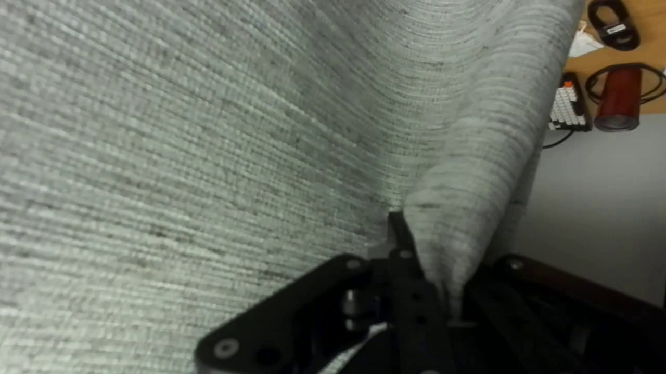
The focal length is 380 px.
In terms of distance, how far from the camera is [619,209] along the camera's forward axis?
45.80 inches

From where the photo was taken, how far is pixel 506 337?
83 millimetres

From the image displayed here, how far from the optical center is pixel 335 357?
0.373 feet

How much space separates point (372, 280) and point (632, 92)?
123.3cm

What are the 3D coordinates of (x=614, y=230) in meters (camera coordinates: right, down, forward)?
(0.840, 0.128, 1.152)

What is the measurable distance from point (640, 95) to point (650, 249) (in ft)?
1.409

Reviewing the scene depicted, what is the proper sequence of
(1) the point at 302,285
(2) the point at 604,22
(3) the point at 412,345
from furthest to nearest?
1. (2) the point at 604,22
2. (1) the point at 302,285
3. (3) the point at 412,345

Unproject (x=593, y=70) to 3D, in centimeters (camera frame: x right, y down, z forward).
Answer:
(73.8, -33.8, 109.6)

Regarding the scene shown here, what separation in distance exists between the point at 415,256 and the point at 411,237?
0.014 m

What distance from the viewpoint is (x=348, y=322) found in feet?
0.404

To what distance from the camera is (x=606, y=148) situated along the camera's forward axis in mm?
1254

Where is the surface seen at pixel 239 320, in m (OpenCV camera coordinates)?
(-0.024, 0.033, 0.095)

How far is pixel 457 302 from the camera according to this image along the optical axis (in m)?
0.108

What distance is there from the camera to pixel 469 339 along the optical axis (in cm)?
9.2

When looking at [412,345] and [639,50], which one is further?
[639,50]

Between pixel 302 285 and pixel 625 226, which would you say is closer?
pixel 302 285

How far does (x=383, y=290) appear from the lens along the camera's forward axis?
0.121 meters

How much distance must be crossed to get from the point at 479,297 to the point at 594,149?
4.763 ft

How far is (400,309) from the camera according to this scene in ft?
0.304

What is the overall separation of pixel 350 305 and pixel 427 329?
1.53 inches

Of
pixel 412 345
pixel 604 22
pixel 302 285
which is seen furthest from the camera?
pixel 604 22

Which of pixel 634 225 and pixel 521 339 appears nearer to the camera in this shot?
pixel 521 339
